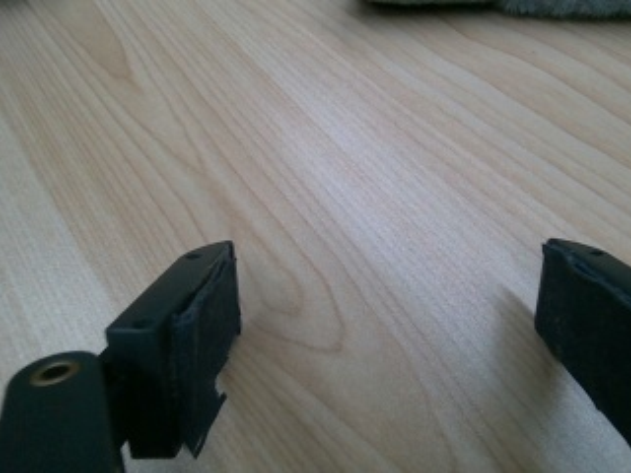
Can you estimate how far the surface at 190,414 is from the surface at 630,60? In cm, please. 17.8
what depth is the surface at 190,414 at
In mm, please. 69
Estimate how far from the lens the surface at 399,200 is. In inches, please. 4.7
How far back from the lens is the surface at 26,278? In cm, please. 11.6
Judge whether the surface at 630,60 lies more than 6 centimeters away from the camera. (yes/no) Yes.
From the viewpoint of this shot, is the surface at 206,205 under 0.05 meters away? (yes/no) No.
